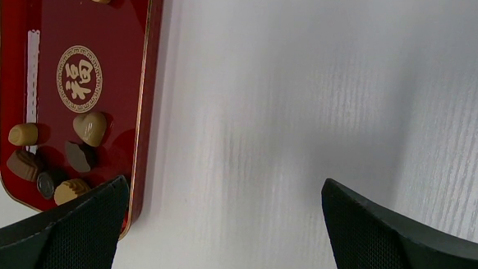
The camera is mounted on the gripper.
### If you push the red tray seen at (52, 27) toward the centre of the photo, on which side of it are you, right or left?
Left.

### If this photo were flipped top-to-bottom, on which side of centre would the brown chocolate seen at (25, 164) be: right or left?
Left.

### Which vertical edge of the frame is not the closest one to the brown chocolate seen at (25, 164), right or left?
Right.

